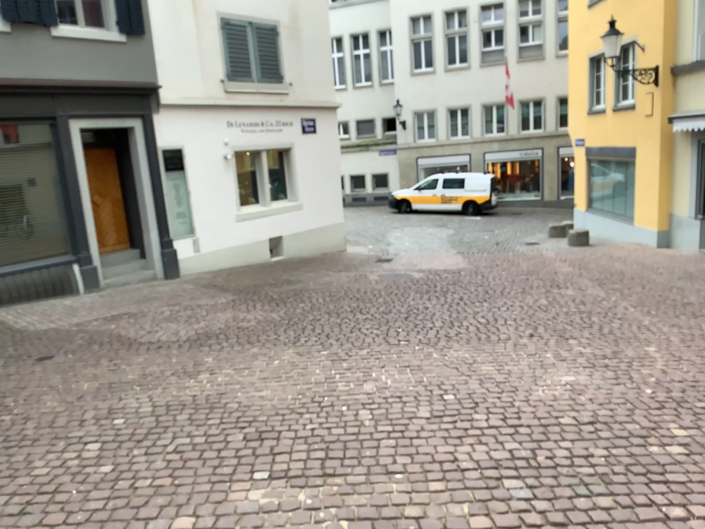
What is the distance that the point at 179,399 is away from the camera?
14.5ft

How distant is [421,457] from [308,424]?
860mm

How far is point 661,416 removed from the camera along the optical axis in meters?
3.76

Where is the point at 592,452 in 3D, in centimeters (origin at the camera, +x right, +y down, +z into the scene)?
(138, 105, 328)

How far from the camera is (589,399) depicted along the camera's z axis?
4.09 metres

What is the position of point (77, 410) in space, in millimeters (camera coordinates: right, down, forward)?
(-1983, 1073, 4285)

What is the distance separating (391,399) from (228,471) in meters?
1.43

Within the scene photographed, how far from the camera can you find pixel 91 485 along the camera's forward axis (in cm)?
307

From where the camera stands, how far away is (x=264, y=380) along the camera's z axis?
4863mm

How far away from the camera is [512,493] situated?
286 cm

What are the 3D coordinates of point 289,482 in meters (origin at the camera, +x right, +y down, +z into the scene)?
(-0.30, 1.13, 3.03)

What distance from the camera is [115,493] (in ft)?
9.78

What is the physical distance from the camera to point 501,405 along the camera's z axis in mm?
4043

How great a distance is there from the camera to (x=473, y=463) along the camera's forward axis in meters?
3.18
